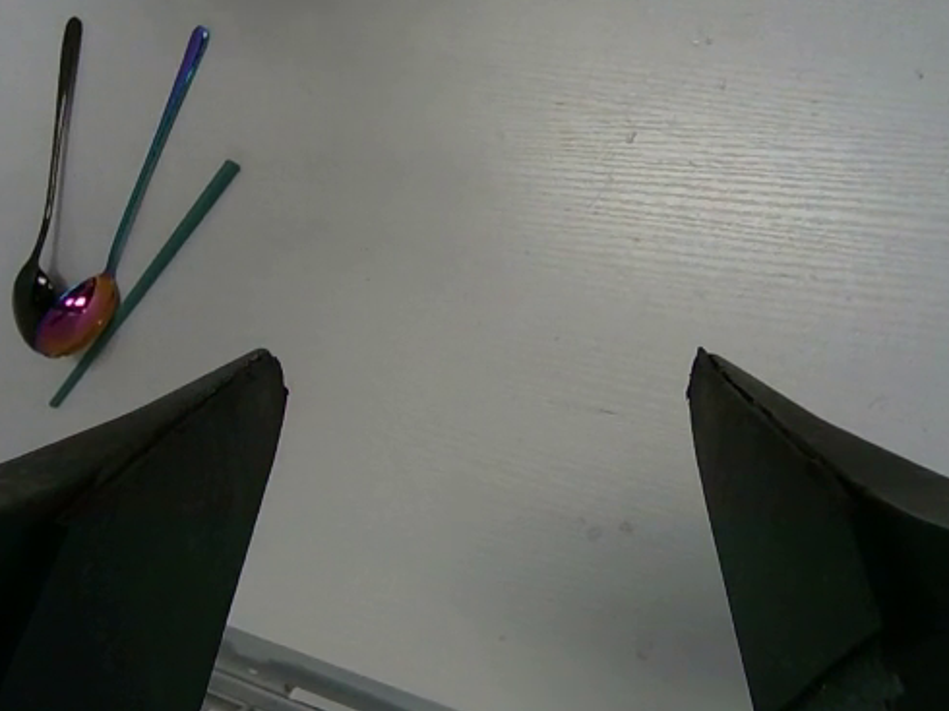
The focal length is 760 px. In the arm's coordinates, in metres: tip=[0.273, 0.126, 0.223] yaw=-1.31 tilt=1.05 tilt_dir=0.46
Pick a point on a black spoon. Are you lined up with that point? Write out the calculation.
Black spoon: at (37, 291)
Where the gripper would land, going straight down: (652, 376)
Gap right in the picture ≈ -0.366 m
Gap up in the picture ≈ 0.049 m
Picture right, in the arm's axes = (cos(yaw), sin(yaw)) = (cos(-1.31), sin(-1.31)) = (0.258, -0.966)
Picture up, in the arm's axes = (-sin(yaw), cos(yaw)) = (0.966, 0.258)
Move = gap right × picture right + gap up × picture up = -0.366 × (0.258, -0.966) + 0.049 × (0.966, 0.258) = (-0.047, 0.366) m
Target = tip + move = (0.273, 0.126) + (-0.047, 0.366) = (0.226, 0.492) m
Distance to move = √((-0.047)² + 0.366²) = 0.369 m
Lined up (within 0.02 m)? 0.369 ≥ 0.02, so no
